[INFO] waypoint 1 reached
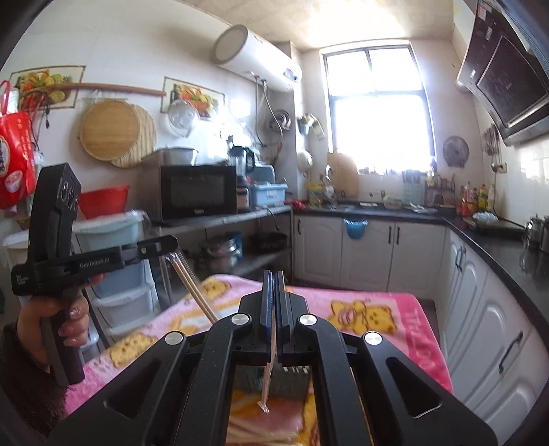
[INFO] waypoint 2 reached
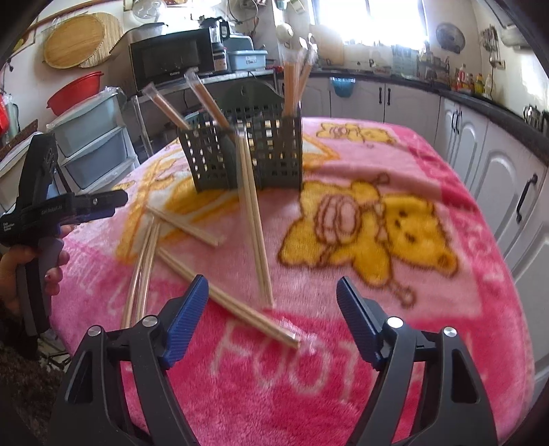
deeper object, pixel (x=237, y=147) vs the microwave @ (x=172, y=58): The microwave @ (x=172, y=58)
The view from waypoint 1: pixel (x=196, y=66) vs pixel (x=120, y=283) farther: Pixel (x=196, y=66)
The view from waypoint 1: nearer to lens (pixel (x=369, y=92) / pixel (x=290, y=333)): Pixel (x=290, y=333)
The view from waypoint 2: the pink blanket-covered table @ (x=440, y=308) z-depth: 0.13 metres
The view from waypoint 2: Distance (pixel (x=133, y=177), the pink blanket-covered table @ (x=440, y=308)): 0.64 metres
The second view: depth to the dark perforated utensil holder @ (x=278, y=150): 0.27 metres
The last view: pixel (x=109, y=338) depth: 0.06 metres
